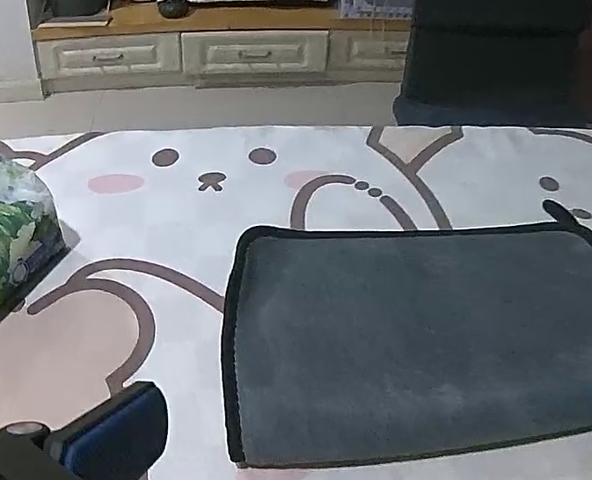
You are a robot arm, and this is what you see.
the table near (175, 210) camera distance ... 0.52m.
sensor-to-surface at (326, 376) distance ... 0.38m.
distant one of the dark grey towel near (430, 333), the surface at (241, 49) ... The surface at (241, 49).
